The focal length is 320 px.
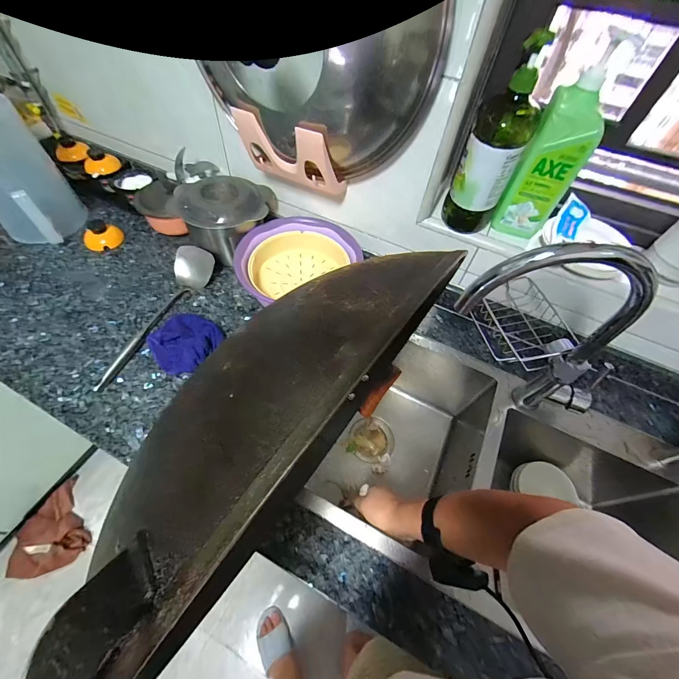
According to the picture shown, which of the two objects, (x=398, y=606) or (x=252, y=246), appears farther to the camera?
(x=252, y=246)

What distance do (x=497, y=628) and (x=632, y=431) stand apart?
451 millimetres

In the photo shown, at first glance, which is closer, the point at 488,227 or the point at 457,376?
the point at 488,227

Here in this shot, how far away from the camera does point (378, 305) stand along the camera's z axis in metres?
0.154

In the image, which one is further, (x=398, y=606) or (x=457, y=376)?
(x=457, y=376)

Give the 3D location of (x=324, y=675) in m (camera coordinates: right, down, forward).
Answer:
(-0.048, 1.065, 1.016)

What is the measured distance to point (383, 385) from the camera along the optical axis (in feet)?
1.889

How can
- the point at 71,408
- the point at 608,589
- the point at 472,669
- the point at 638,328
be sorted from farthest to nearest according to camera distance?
the point at 638,328 → the point at 71,408 → the point at 472,669 → the point at 608,589

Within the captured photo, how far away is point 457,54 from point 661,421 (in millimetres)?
754

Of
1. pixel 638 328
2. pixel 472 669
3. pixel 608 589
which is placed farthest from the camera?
pixel 638 328

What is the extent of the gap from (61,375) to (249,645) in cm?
101.7

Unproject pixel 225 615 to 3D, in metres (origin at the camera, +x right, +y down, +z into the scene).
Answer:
(-0.372, 0.901, 1.045)

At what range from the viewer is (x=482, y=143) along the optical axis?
0.504 metres

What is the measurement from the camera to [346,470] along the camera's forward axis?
744 mm

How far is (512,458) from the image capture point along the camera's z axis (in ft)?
2.520

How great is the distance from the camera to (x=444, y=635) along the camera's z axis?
1.419ft

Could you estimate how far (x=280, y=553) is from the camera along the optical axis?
1.533 feet

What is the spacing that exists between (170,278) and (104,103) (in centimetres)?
56.1

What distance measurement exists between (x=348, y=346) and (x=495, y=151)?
52.6cm

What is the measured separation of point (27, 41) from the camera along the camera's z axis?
80.2cm

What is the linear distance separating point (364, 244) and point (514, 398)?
1.549 ft

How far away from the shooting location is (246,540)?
464 mm

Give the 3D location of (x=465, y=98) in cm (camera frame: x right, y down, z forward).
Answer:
(18.7, -35.6, 47.4)
